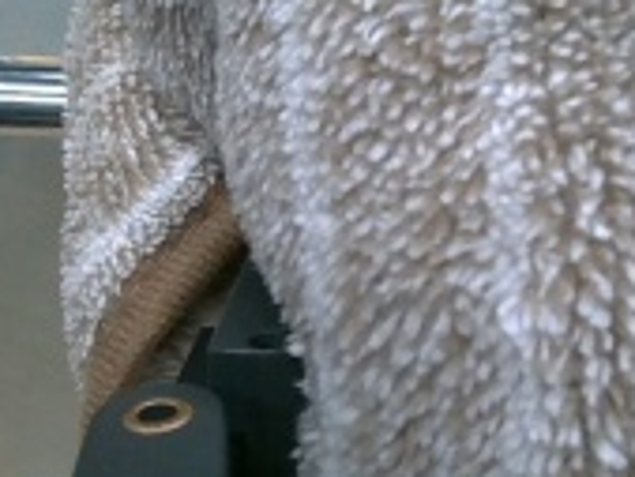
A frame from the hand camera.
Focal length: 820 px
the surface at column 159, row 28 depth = 8.9 centimetres
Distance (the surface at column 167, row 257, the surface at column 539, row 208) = 4.4 centimetres
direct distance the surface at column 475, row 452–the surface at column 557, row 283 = 1.5 centimetres
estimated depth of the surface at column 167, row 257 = 9.2 centimetres
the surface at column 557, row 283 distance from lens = 6.4 centimetres
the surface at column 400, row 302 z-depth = 6.7 centimetres
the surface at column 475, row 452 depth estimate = 6.4 centimetres
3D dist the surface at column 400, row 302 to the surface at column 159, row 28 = 4.2 centimetres
